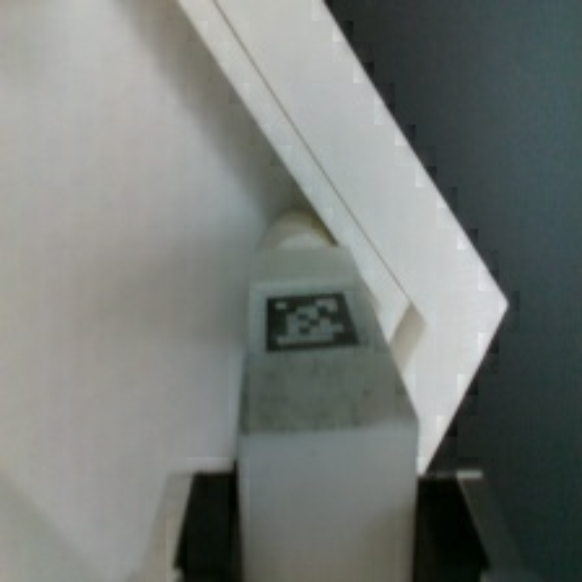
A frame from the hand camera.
| point-to-point distance the surface at (113, 193)–the surface at (201, 427) (inches) | 2.4 |
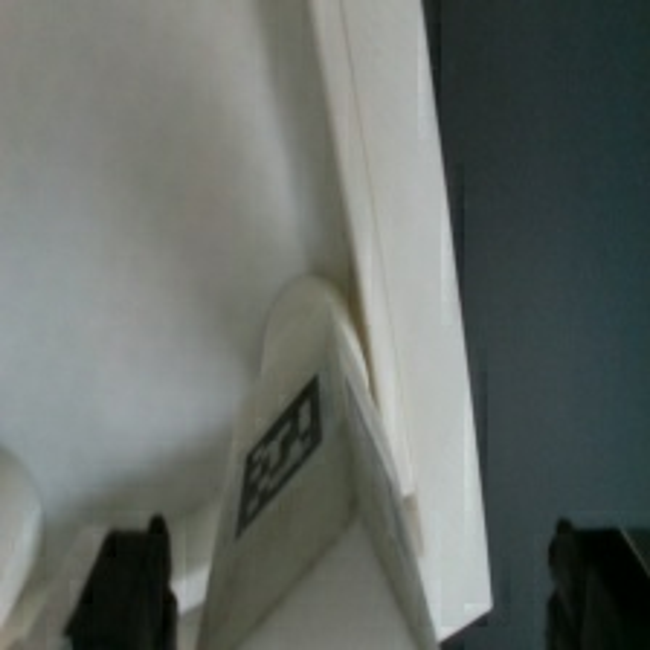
| point-to-point distance the surface at (593, 204)–the surface at (268, 425) (inches) | 5.1 |
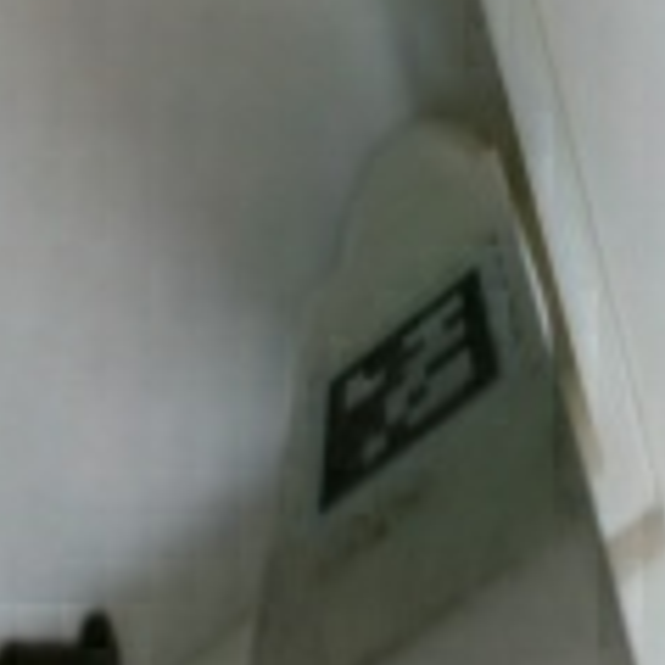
| point-to-point distance the surface at (209, 192)–the surface at (639, 282) (inches) | 3.0 |
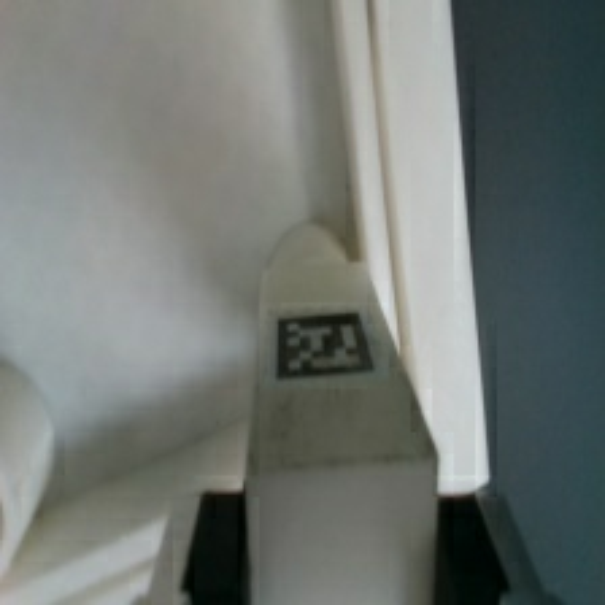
| point-to-point distance the surface at (106, 503)–the surface at (212, 379) (inches) | 1.8 |
